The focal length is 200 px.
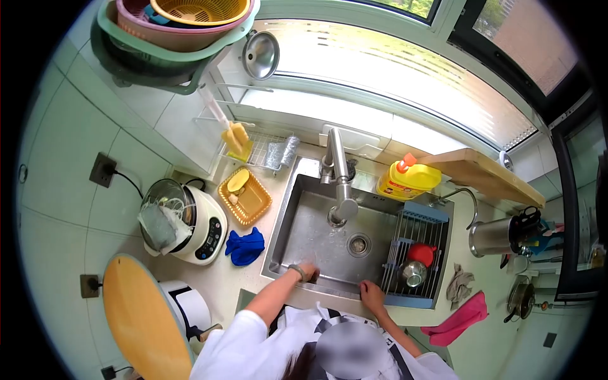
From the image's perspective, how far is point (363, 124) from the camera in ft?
1.90

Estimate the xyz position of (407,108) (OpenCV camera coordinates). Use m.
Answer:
(0.324, -0.317, 0.568)

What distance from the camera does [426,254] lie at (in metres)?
0.64

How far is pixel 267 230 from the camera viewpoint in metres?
0.63

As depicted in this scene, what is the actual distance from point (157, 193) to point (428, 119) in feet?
3.35

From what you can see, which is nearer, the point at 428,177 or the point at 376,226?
the point at 428,177

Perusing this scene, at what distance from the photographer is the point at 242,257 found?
0.59 m

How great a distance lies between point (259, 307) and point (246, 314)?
0.04m

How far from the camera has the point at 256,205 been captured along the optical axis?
2.143ft

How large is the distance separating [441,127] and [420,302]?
2.146 ft

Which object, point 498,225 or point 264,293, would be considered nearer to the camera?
point 264,293

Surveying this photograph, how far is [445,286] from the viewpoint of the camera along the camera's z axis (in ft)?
1.91

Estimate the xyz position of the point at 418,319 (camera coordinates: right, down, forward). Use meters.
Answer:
(0.392, 0.450, 0.558)

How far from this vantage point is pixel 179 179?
0.65m

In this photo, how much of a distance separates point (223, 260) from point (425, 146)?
0.80 m

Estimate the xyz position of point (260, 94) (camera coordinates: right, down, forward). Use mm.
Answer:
(-192, -377, 605)

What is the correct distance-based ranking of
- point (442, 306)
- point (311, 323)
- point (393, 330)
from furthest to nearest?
point (442, 306)
point (393, 330)
point (311, 323)

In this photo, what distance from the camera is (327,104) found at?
0.60 metres

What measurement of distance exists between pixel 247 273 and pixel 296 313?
0.726 feet

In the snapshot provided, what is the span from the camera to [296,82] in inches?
23.29

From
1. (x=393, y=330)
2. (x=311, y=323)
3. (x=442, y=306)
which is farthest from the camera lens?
(x=442, y=306)

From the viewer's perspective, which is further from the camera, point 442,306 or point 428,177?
point 442,306

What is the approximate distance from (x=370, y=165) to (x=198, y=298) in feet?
2.55
